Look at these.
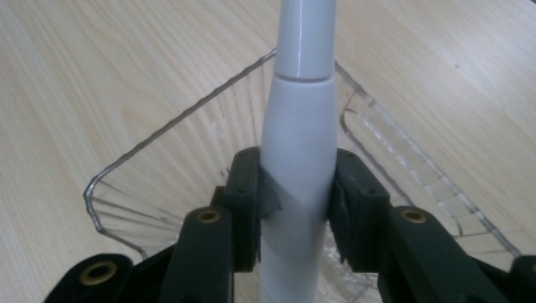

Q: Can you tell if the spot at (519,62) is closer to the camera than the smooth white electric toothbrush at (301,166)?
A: No.
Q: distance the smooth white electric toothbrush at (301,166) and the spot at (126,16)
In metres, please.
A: ~0.242 meters.
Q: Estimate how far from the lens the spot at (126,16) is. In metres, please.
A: ~0.245 meters.
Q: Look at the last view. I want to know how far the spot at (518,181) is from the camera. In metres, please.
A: ~0.202 meters.
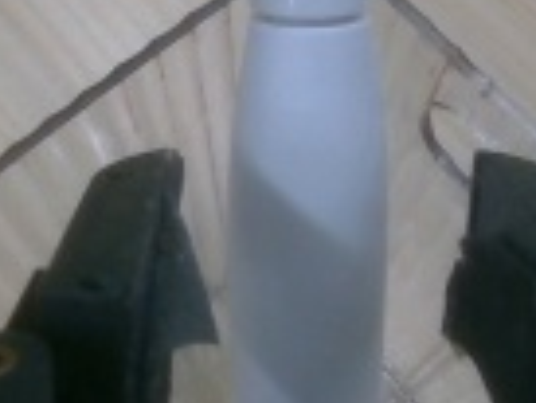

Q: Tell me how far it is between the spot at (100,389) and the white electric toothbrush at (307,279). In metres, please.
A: ~0.031 meters.
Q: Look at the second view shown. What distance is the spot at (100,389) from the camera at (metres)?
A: ~0.073 meters.
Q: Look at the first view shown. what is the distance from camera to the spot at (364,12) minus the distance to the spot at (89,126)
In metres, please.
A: ~0.042 meters.
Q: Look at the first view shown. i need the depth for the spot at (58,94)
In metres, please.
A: ~0.218 meters.
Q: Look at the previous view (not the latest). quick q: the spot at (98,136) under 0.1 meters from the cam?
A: No.
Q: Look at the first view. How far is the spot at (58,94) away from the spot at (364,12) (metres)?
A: ~0.262 meters.
